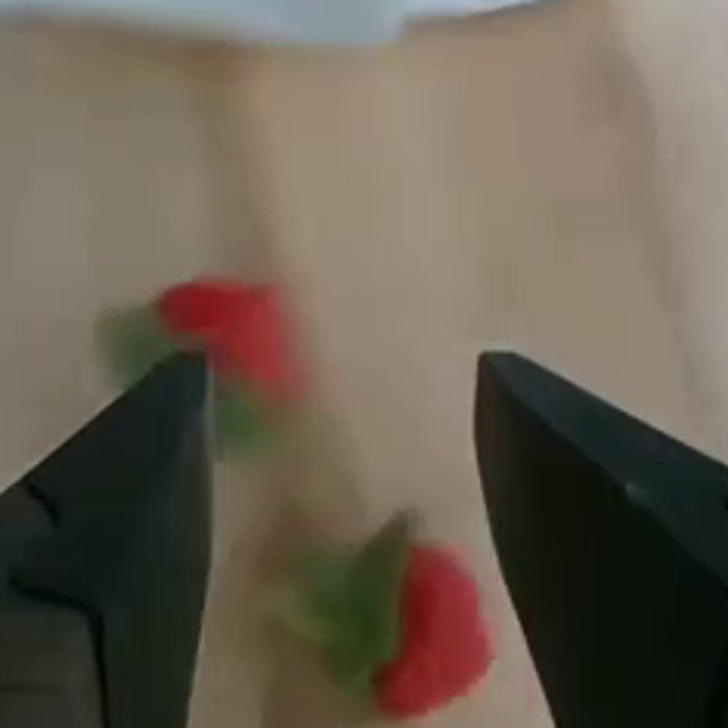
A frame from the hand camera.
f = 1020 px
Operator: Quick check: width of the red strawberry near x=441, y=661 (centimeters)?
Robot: I'd say 1.7 cm.
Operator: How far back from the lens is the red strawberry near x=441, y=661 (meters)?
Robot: Looks like 0.181 m.
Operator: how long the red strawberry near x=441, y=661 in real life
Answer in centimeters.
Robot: 2.8 cm, roughly.
